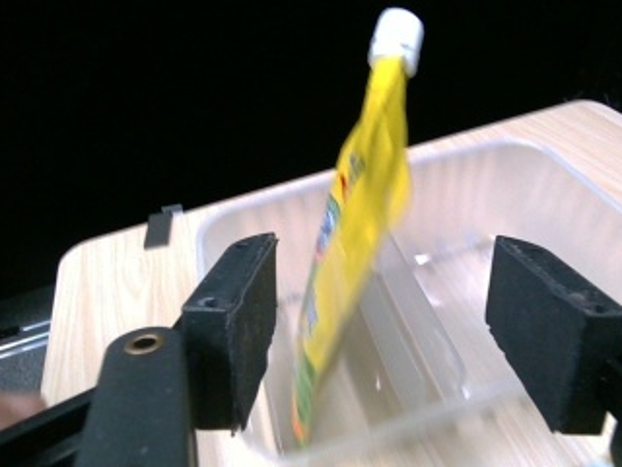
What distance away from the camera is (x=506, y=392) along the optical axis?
0.232 m

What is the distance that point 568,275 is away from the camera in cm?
7.8

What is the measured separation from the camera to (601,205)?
9.41 inches

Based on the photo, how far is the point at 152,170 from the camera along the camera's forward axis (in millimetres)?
937

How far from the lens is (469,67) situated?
103.9 centimetres

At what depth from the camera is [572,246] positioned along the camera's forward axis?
0.876ft

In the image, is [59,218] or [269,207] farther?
[59,218]

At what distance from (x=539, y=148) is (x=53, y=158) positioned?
882mm

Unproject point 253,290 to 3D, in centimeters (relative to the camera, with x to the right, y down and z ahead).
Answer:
(-1.1, 1.1, 8.0)

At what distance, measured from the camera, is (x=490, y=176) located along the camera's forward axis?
29.9cm

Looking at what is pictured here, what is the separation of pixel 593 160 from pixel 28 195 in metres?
0.978

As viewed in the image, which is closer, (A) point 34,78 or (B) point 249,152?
(A) point 34,78

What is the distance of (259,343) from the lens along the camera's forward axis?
86 mm

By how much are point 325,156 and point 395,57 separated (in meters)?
0.902

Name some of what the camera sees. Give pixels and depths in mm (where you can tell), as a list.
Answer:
- pouch (348, 242)
- tub wall (551, 183): 271 mm

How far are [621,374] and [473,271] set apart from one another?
0.885 feet

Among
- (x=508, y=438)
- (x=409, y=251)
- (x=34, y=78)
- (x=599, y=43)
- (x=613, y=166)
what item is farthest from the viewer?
(x=599, y=43)

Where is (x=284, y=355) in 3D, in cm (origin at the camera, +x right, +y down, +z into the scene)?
(-1.8, 8.4, 29.5)
